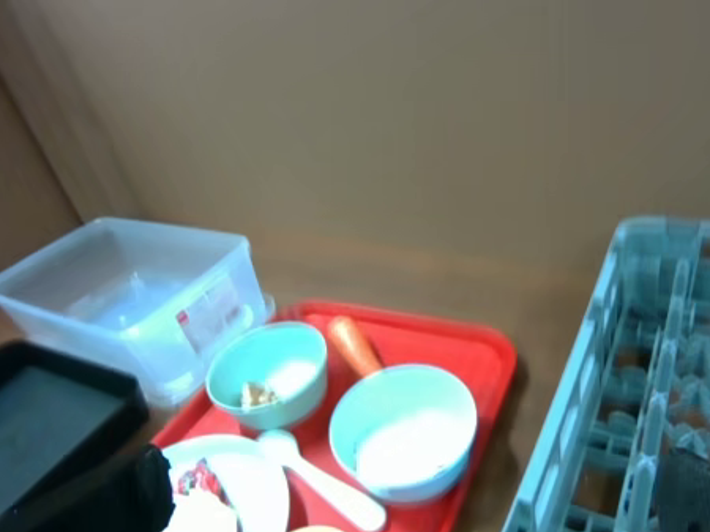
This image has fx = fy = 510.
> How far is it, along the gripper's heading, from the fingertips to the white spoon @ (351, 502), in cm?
Approximately 22.3 cm.
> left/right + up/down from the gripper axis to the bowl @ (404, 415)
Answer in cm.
Left by 0.8 cm / down by 23.0 cm.
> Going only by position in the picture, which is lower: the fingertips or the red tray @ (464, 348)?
The fingertips.
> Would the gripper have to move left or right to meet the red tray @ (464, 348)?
Right.
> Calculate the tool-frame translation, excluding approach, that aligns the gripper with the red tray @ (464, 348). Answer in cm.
Right by 5.3 cm / down by 21.2 cm.
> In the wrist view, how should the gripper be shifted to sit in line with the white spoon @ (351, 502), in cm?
Left by 4.9 cm / down by 25.5 cm.
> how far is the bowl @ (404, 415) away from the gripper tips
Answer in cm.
Approximately 37.7 cm.
